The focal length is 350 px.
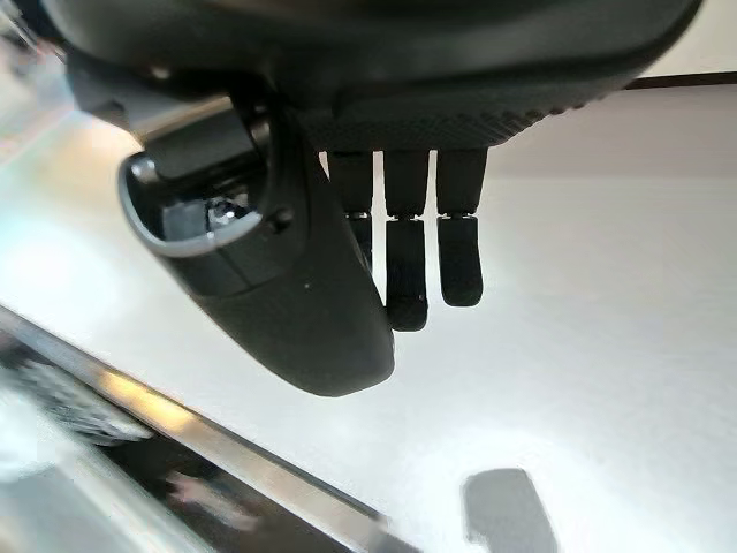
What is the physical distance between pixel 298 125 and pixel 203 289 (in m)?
0.034

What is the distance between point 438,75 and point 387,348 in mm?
72

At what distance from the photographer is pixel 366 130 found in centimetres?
7.0

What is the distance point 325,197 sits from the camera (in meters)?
0.069

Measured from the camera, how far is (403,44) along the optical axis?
0.155ft

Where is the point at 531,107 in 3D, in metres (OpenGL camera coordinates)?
(0.029, 0.032, -0.061)

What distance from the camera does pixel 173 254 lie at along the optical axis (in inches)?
2.34

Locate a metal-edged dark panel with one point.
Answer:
(172,472)

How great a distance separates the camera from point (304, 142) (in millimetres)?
62

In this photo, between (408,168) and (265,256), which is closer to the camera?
(265,256)

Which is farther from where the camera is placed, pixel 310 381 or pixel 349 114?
pixel 310 381

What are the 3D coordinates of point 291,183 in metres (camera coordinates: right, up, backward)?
(-0.013, 0.018, -0.060)

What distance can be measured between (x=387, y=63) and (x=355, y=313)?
51 mm

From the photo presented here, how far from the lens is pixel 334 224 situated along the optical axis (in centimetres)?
7.2

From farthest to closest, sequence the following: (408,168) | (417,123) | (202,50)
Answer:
(408,168)
(417,123)
(202,50)

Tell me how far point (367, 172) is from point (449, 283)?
5.3 cm

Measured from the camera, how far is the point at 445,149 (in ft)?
0.281

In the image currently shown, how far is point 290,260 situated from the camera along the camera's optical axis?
0.066m
